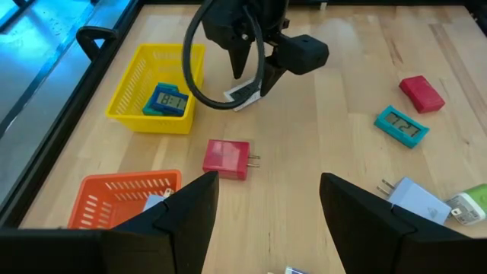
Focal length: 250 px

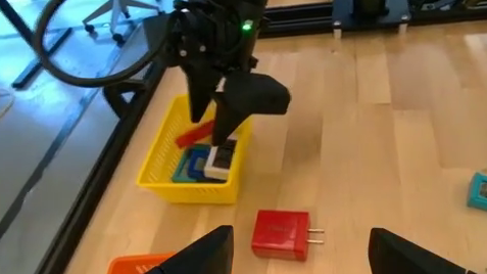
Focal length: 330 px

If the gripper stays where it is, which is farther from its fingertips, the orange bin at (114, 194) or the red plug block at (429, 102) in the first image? The red plug block.
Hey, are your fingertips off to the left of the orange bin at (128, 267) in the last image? No.
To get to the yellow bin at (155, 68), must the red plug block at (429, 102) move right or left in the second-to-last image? Left.
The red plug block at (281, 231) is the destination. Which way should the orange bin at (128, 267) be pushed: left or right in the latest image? Right.
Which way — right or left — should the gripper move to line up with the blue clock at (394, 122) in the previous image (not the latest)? Right.
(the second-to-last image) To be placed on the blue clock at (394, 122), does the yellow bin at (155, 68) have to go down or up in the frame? Down.
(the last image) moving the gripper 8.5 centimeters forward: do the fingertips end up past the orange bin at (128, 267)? No.
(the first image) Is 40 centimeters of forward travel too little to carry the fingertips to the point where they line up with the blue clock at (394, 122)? No.
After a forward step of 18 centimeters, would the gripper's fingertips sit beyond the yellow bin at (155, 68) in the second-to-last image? No.
